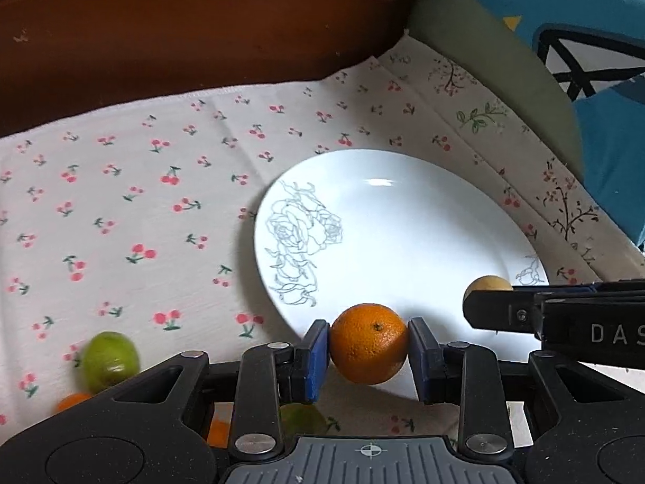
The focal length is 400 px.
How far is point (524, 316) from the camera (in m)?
0.153
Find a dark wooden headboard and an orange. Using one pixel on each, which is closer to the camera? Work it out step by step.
Dark wooden headboard: at (90, 12), depth ~ 22.6 cm
Orange: at (369, 339), depth ~ 13.7 cm
Compare the depths: 13.7 < 22.6
Answer: orange
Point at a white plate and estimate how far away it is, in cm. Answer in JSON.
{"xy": [351, 227], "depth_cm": 26.5}
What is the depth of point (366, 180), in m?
0.298
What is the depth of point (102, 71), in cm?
27.3
